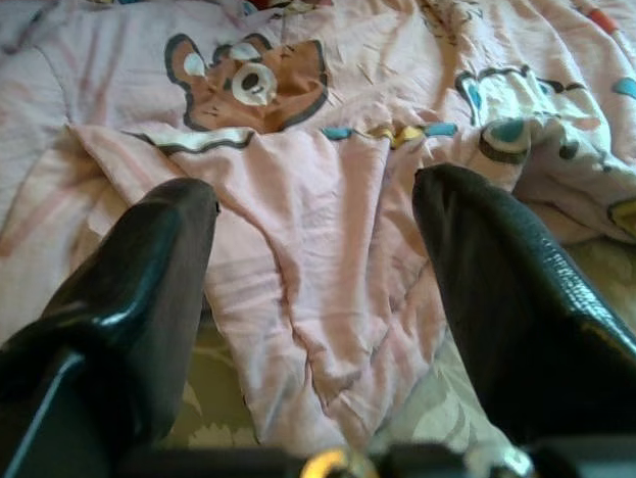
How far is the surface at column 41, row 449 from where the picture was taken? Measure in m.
around 0.049 meters
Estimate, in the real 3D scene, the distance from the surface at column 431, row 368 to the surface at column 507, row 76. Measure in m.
around 0.410 meters
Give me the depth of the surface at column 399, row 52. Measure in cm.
around 52.7 centimeters
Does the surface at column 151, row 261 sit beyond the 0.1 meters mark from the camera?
no
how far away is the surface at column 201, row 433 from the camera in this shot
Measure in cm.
around 28.9 centimeters
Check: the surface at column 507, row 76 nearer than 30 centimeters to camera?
no
